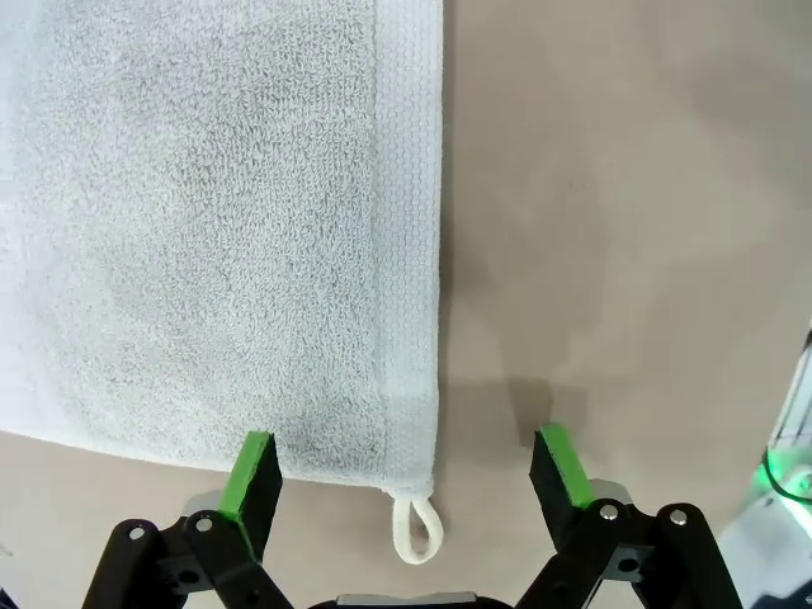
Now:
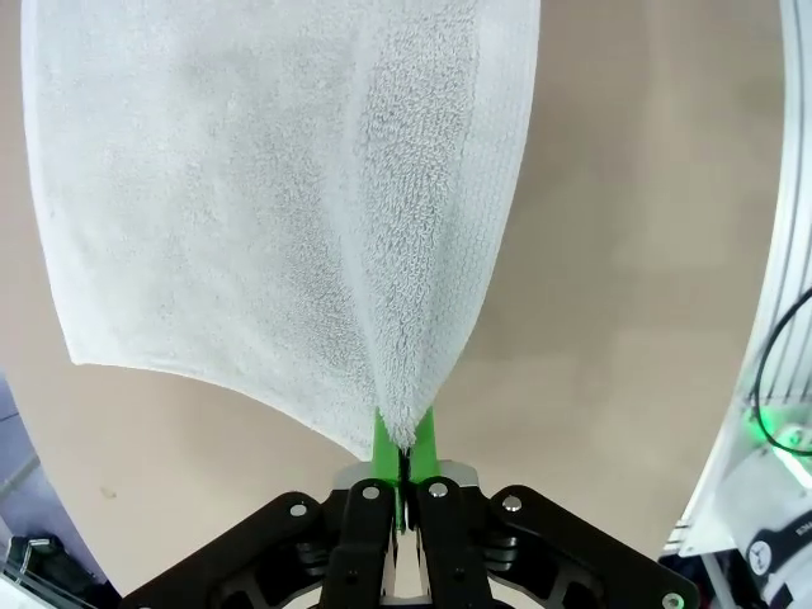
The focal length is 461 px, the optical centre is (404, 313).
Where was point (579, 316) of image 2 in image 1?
[521, 395]
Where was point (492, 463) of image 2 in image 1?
[405, 580]
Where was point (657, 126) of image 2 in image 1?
[653, 68]
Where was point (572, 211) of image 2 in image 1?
[504, 220]
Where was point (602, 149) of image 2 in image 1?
[555, 107]
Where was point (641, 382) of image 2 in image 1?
[622, 481]
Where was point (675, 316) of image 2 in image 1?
[680, 386]
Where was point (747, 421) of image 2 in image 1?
[751, 468]
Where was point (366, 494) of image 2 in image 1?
on the gripper
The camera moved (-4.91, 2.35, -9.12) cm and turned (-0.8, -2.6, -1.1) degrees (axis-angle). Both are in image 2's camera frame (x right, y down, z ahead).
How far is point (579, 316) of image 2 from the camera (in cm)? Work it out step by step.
In image 1: (521, 395)
Lens distortion: too large to triangulate
Estimated depth: about 23.3 cm
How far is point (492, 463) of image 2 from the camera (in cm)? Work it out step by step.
In image 1: (405, 580)
Lens distortion: too large to triangulate
Estimated depth: about 27.7 cm
